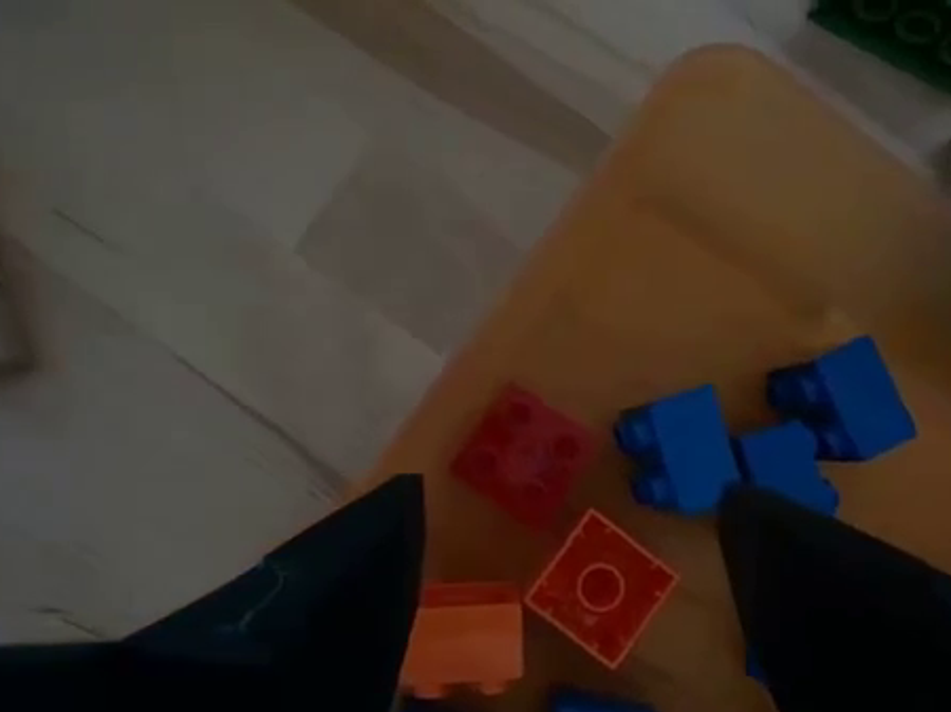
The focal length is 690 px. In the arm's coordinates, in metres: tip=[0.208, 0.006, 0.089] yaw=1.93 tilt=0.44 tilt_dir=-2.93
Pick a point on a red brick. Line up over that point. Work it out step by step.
Red brick: pixel (525, 453)
Where the gripper would land: (533, 470)
Error right in the picture ≈ -0.003 m
Error up in the picture ≈ 0.004 m
Picture right, in the arm's axes = (cos(yaw), sin(yaw)) = (cos(1.93), sin(1.93)) = (-0.352, 0.936)
Picture up, in the arm's axes = (-sin(yaw), cos(yaw)) = (-0.936, -0.352)
Move = error right × picture right + error up × picture up = -0.003 × (-0.352, 0.936) + 0.004 × (-0.936, -0.352) = (-0.003, -0.004) m
Goal = tip + move = (0.208, 0.006) + (-0.003, -0.004) = (0.205, 0.002) m
Length of the move = √((-0.003)² + (-0.004)²) = 0.005 m
Lined up before moving (within 0.02 m)? 0.005 < 0.02, so yes
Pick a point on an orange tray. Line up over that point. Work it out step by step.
Orange tray: pixel (827, 233)
Where the gripper would land: (533, 470)
Error right in the picture ≈ 0.084 m
Error up in the picture ≈ 0.067 m
Picture right, in the arm's axes = (cos(yaw), sin(yaw)) = (cos(1.93), sin(1.93)) = (-0.352, 0.936)
Picture up, in the arm's axes = (-sin(yaw), cos(yaw)) = (-0.936, -0.352)
Move = error right × picture right + error up × picture up = 0.084 × (-0.352, 0.936) + 0.067 × (-0.936, -0.352) = (-0.092, 0.055) m
Goal = tip + move = (0.208, 0.006) + (-0.092, 0.055) = (0.116, 0.061) m
Length of the move = √((-0.092)² + 0.055²) = 0.107 m
Lined up before moving (within 0.02 m)? 0.107 ≥ 0.02, so no
